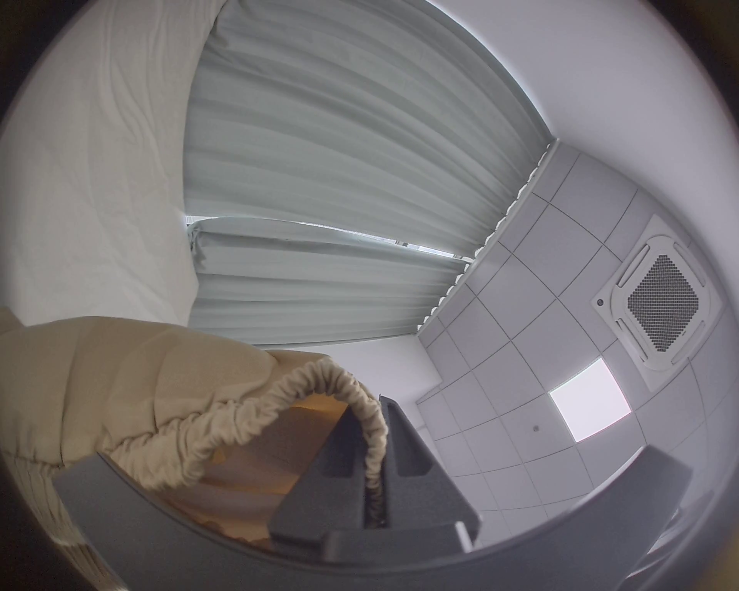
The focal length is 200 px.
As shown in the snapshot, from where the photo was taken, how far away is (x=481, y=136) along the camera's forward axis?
3.451ft

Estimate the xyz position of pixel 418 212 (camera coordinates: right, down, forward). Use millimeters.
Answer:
(370, -625, 1413)

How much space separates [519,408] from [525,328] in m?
0.81

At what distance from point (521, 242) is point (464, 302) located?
2.973 feet

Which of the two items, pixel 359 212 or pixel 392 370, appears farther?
pixel 392 370

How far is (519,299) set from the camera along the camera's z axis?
5.394ft

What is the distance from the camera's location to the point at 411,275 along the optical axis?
1.89 m

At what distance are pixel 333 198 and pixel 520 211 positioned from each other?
177.8cm

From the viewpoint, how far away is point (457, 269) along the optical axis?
2111 millimetres

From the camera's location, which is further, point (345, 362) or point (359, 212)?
point (345, 362)

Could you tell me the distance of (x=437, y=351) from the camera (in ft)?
8.32

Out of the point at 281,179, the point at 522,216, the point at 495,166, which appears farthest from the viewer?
the point at 522,216

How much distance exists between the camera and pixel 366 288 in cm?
182.4

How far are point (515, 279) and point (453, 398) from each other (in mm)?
1600

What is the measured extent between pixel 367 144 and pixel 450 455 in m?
3.44

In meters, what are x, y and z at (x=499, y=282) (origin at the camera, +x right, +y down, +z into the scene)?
(1.336, -0.134, 1.823)

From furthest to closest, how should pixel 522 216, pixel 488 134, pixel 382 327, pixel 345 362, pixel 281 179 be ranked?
1. pixel 382 327
2. pixel 345 362
3. pixel 522 216
4. pixel 488 134
5. pixel 281 179

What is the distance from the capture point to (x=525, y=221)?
154.7 cm

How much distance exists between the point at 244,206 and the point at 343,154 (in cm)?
63.3

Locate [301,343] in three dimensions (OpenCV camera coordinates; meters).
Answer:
(-0.725, 0.510, 2.060)

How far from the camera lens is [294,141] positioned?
82.6 centimetres

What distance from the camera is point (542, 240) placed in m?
1.42

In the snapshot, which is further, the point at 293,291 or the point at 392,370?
the point at 392,370
